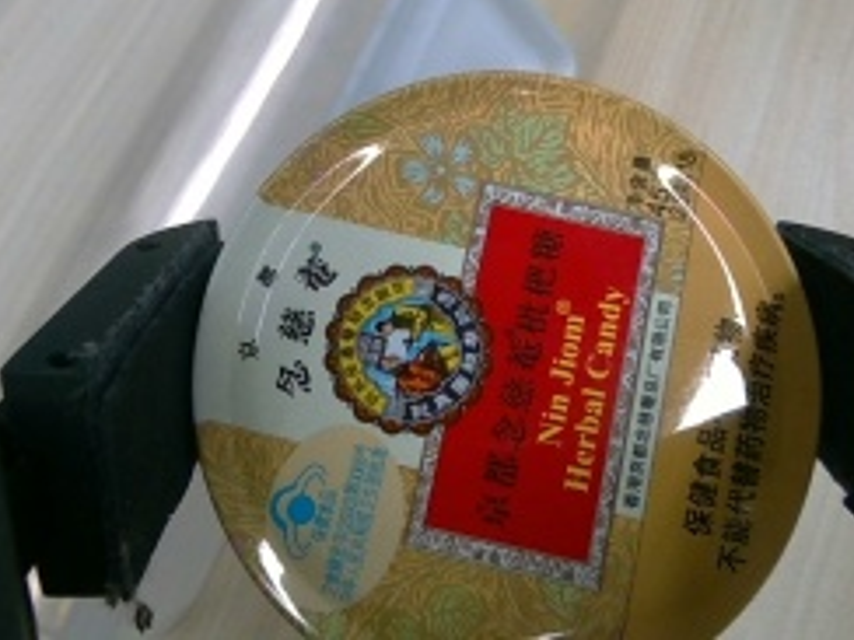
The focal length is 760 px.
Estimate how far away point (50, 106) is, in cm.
24.6
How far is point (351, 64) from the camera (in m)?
0.251
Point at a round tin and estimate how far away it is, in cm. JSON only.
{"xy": [505, 365], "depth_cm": 7.9}
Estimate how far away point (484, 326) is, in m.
0.079
